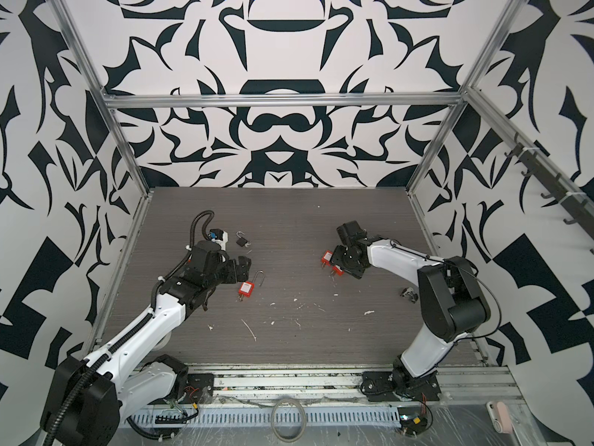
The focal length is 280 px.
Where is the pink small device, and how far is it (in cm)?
(498, 412), 68.9 cm
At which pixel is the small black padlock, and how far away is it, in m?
(241, 241), 1.066 m
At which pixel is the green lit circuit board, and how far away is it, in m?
(412, 419), 0.718 m
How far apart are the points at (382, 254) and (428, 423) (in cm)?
45.3
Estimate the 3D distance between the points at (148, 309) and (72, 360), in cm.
13.3
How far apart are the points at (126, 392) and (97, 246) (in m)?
0.60
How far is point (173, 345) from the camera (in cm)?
83.1
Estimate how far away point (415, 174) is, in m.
1.22
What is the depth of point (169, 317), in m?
0.53
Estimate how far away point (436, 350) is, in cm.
55.3
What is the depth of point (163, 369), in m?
0.63
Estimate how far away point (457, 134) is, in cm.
101.9
